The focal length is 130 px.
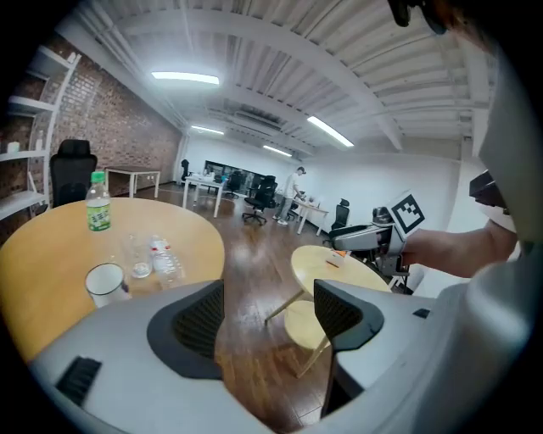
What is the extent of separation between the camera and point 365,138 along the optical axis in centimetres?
264.4

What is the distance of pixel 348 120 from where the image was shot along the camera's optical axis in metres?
2.26

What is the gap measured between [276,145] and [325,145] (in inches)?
88.17

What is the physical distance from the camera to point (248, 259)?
1658 mm

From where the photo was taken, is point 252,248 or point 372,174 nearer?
point 252,248

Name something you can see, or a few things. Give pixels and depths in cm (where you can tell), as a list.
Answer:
- mug (106, 282)
- green-capped bottle (98, 204)
- wooden stool (310, 326): 65.4 cm

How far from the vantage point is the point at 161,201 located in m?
2.62

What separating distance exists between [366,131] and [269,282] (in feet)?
12.32

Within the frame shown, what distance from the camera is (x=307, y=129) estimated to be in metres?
2.94

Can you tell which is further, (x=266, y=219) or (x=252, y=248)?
(x=266, y=219)

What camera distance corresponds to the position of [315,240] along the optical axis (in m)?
3.17

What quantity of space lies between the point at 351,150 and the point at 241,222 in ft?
12.30

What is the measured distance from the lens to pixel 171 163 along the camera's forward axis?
14.717 feet

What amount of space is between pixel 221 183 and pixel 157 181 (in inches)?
72.56

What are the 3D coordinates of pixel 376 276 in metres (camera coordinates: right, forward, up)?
(0.641, 0.608, -0.372)

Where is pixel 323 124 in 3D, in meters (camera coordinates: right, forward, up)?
(0.953, 1.937, 1.668)

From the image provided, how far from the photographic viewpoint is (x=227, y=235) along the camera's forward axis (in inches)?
85.15

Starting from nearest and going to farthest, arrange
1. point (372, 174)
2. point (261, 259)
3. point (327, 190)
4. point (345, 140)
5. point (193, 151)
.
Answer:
point (261, 259), point (345, 140), point (372, 174), point (327, 190), point (193, 151)
